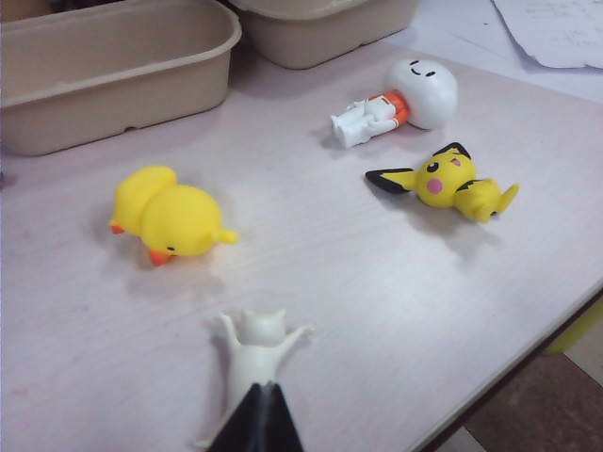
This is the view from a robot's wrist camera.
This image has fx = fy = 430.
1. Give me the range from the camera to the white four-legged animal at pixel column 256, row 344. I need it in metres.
0.171 m
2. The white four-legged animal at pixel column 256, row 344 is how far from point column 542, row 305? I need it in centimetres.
13.2 cm
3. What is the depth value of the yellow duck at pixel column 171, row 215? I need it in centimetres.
19.3 cm
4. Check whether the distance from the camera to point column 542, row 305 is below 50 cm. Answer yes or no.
yes
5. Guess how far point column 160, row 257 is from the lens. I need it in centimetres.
20.7 cm
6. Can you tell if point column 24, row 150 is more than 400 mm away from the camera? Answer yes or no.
no
